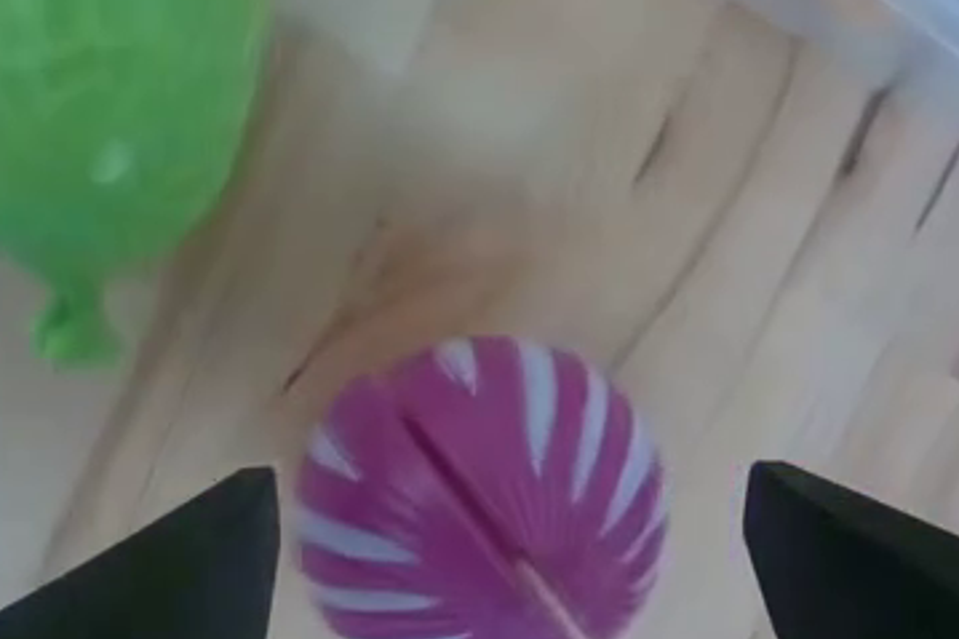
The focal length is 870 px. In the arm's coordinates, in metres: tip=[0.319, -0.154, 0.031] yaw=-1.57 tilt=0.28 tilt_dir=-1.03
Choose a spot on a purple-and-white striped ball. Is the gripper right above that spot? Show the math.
Purple-and-white striped ball: at (479, 474)
Going straight down, the gripper lands at: (514, 491)
Error right in the image ~ -0.004 m
Error up in the image ~ 0.002 m
Image right, in the arm's axes = (cos(yaw), sin(yaw)) = (cos(-1.57), sin(-1.57)) = (0.001, -1.000)
Image up, in the arm's axes = (-sin(yaw), cos(yaw)) = (1.000, 0.001)
Move = error right * image right + error up * image up = -0.004 * (0.001, -1.000) + 0.002 * (1.000, 0.001) = (0.002, 0.004) m
New position = tip + move = (0.319, -0.154) + (0.002, 0.004) = (0.321, -0.150) m
Length of the move = sqrt(0.002**2 + 0.004**2) = 0.004 m
Lined up (within 0.02 m)? 0.004 < 0.02, so yes
